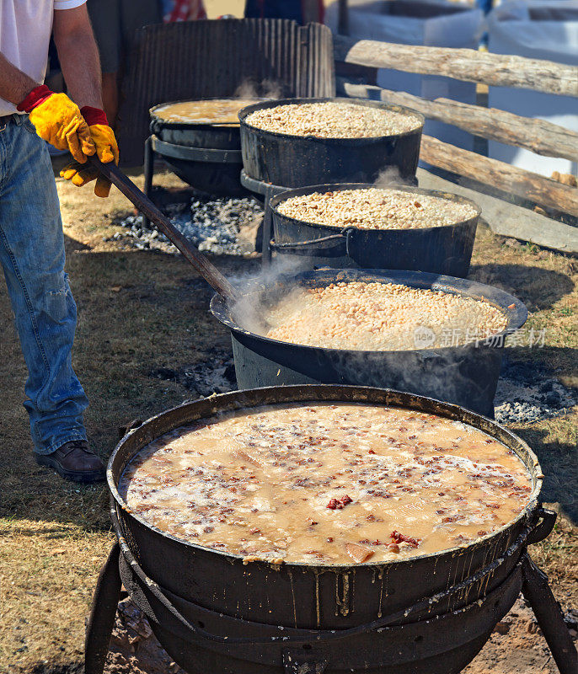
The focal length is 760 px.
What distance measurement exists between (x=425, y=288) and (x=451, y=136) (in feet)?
22.6

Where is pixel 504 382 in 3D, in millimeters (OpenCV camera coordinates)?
(1628, 341, 5742)

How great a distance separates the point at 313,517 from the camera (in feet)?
8.25

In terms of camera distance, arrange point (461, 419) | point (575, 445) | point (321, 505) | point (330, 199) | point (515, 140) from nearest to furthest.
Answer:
point (321, 505), point (461, 419), point (575, 445), point (330, 199), point (515, 140)

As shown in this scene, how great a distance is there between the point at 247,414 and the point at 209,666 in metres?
1.09

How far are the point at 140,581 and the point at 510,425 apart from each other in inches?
129

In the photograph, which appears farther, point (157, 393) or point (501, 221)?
point (501, 221)

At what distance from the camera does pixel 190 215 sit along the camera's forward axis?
32.4ft

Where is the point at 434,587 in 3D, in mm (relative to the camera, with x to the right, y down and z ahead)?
(430, 742, 2248)

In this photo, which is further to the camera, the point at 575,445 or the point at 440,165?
the point at 440,165

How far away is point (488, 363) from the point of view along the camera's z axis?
397 cm

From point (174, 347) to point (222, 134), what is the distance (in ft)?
7.97

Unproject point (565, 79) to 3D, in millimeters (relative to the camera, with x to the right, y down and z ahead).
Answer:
(3061, -2847, 8398)

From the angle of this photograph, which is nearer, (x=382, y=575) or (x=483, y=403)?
(x=382, y=575)

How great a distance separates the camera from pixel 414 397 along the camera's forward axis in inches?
126

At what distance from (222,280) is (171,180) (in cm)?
707

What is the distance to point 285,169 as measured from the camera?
6602 mm

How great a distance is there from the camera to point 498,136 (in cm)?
905

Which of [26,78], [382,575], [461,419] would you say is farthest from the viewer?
[26,78]

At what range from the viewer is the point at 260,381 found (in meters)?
3.99

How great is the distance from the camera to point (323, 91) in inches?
376

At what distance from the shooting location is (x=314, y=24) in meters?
9.32

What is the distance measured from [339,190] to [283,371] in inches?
109
